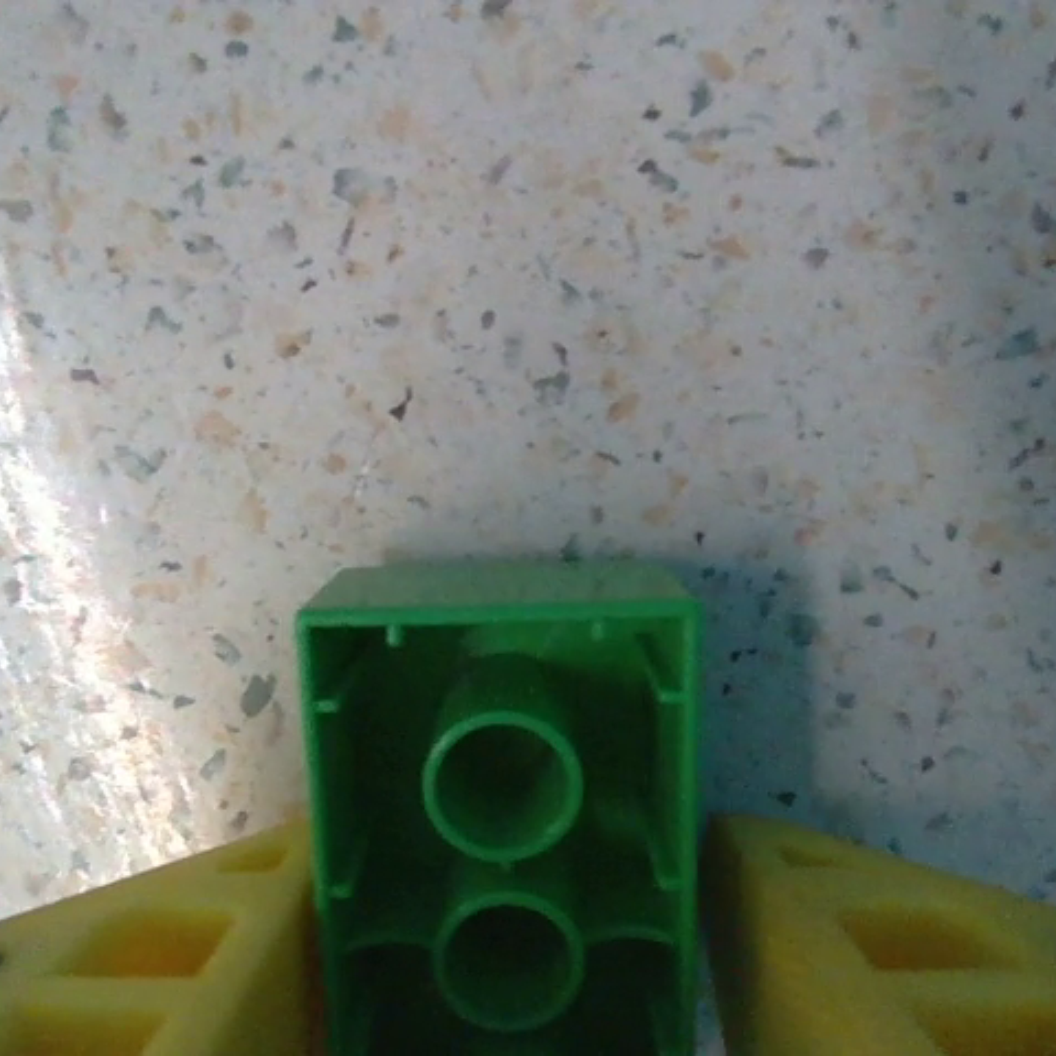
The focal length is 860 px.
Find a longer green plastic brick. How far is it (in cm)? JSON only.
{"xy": [500, 709], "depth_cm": 7.4}
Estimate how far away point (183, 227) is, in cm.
8.4
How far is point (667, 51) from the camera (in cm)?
8.2
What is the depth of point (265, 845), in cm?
8.1
